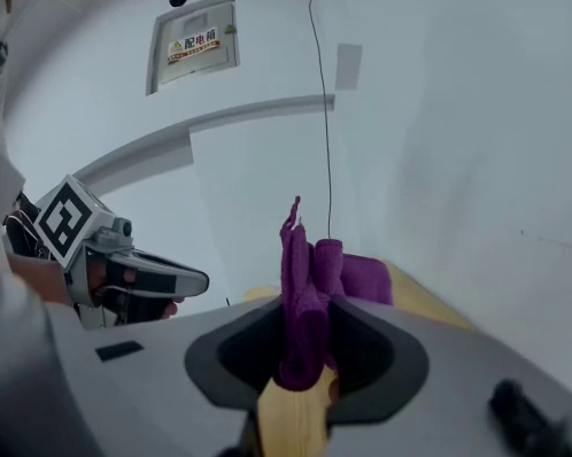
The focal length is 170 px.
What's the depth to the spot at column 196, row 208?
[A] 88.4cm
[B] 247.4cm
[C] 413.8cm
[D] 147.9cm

[A]

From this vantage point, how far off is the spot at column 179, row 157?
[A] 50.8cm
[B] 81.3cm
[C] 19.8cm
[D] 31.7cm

[B]

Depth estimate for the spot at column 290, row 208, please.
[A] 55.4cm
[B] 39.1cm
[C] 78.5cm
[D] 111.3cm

[C]

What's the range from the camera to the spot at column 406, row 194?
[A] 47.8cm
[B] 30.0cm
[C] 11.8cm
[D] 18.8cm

[A]

